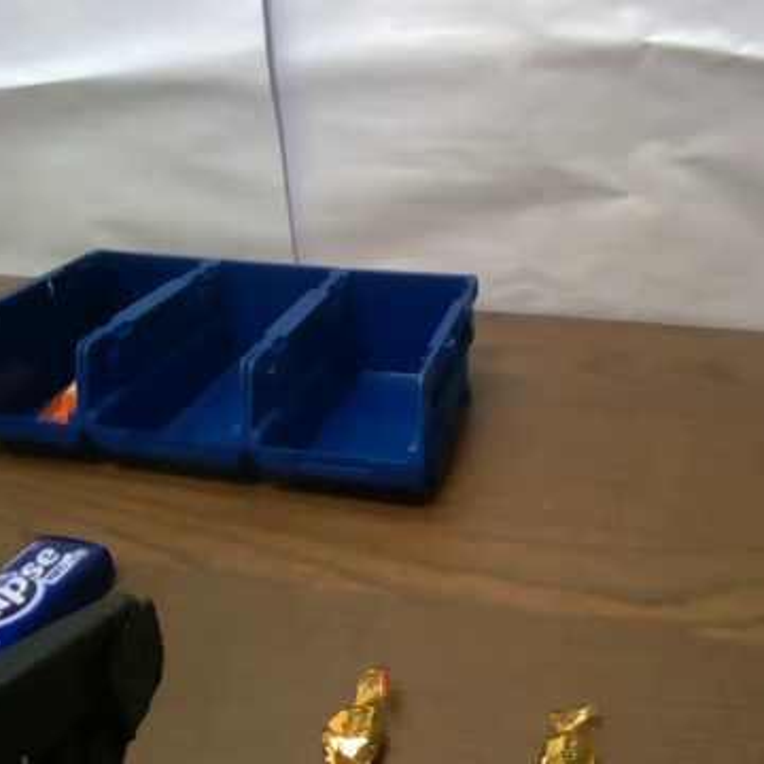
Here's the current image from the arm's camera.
Query: In which horizontal direction in the image should the gripper be moved to increase its clearance from the gold-wrapped candy seen at column 353, row 733?
Result: right
Query: Gripper fingertips to the blue three-compartment tray seen at column 268, row 370, straight line: more than 50 centimeters?
Result: no
Query: To get the blue three-compartment tray seen at column 268, row 370 over to the blue pack seen at column 56, row 580, would it have to go right or left in the image?
Result: left
Query: Quick one: in the image, is the gold-wrapped candy seen at column 353, row 733 down or up from the blue pack seen at column 56, row 580?
Result: down
